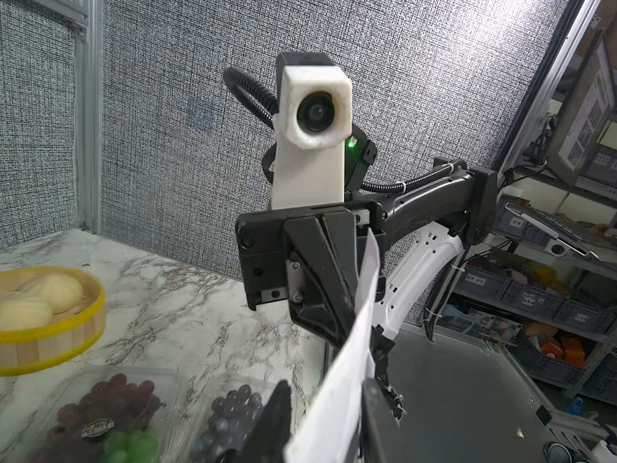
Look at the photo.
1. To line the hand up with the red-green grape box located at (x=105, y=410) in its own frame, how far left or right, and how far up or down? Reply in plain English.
The alignment correction needed for the red-green grape box located at (x=105, y=410) in the tool frame is 9.2 in left and 7.6 in down.
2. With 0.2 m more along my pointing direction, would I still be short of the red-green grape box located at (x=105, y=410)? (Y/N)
N
